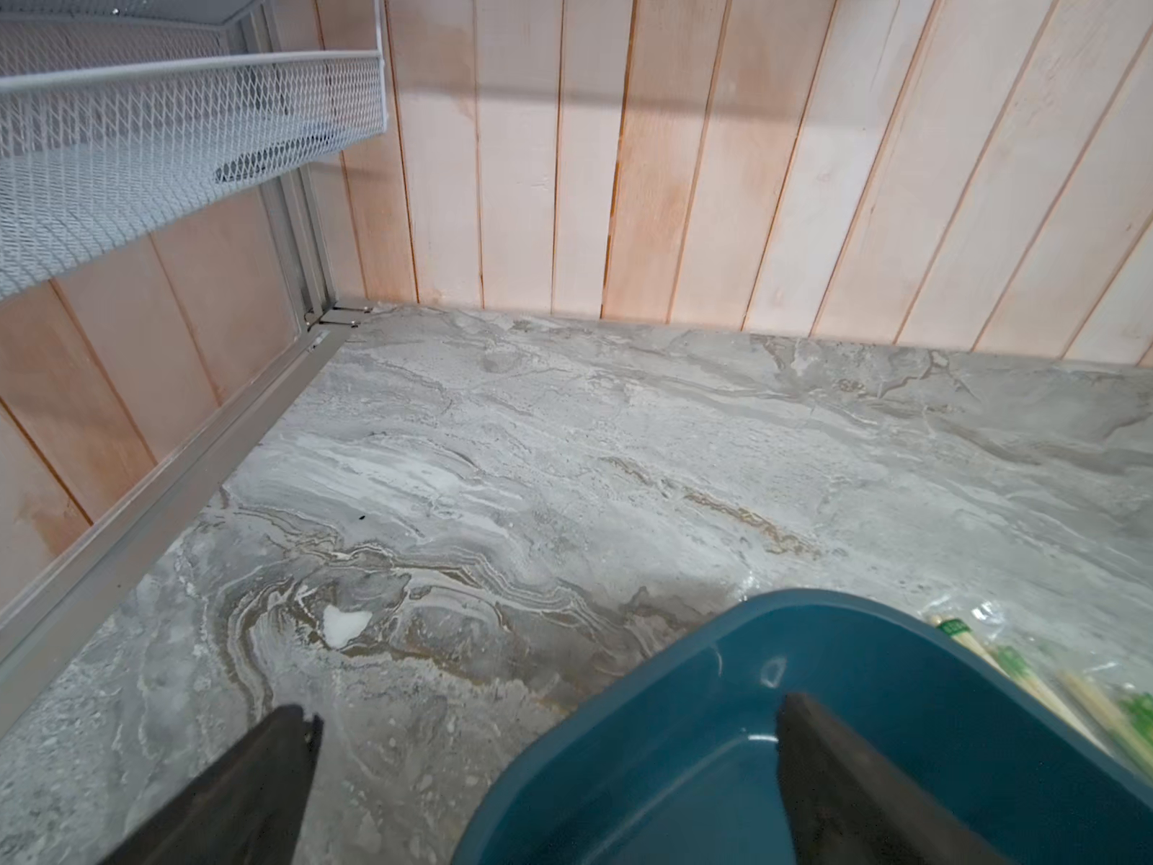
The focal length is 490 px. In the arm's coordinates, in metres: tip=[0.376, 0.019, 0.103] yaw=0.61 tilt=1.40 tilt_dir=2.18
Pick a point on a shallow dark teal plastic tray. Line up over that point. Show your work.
Shallow dark teal plastic tray: at (648, 782)
Going straight down, the gripper lands at: (539, 782)
Gap right in the image ~ 0.037 m
Gap up in the image ~ 0.019 m
Image right, in the arm's axes = (cos(yaw), sin(yaw)) = (cos(0.61), sin(0.61)) = (0.820, 0.573)
Image up, in the arm's axes = (-sin(yaw), cos(yaw)) = (-0.573, 0.820)
Move = gap right * image right + gap up * image up = 0.037 * (0.820, 0.573) + 0.019 * (-0.573, 0.820) = (0.019, 0.037) m
Goal = tip + move = (0.376, 0.019) + (0.019, 0.037) = (0.395, 0.056) m
Length of the move = sqrt(0.019**2 + 0.037**2) = 0.042 m
Lined up to begin with (within 0.02 m)? 0.042 >= 0.02, so no
